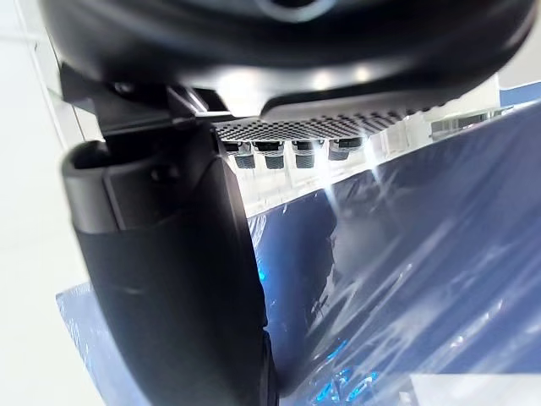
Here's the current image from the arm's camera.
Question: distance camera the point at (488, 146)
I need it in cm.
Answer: 8.5 centimeters

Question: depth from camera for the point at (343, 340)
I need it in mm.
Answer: 129 millimeters

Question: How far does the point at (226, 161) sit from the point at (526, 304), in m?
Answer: 0.148 meters

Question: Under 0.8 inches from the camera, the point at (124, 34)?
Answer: no

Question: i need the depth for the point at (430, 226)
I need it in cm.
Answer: 12.3 centimeters

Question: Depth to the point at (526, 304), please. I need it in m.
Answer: 0.115 meters

